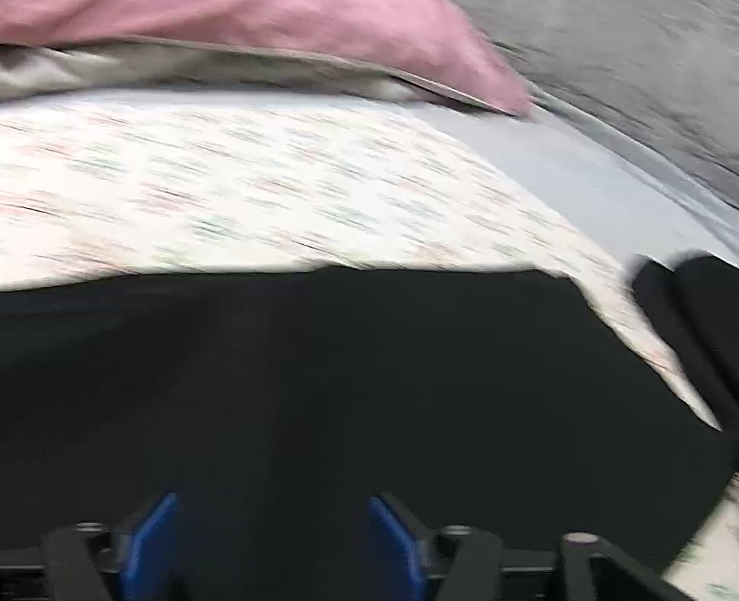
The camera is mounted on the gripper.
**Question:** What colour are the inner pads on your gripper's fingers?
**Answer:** The inner pads on my gripper's fingers are blue.

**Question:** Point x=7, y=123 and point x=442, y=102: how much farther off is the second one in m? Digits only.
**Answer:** 0.428

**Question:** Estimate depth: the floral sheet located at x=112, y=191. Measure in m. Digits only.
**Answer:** 0.363

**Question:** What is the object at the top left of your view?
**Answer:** It looks like a pink pillow or cushion with a greyish underside.

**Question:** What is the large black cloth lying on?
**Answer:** A white patterned sheet

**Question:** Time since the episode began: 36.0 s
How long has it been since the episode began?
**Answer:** It has been 36.0 s since the episode began.

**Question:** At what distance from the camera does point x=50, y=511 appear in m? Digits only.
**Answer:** 0.154

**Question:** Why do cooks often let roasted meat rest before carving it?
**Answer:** Resting lets the juices settle back into the meat, so less runs out when it is cut.

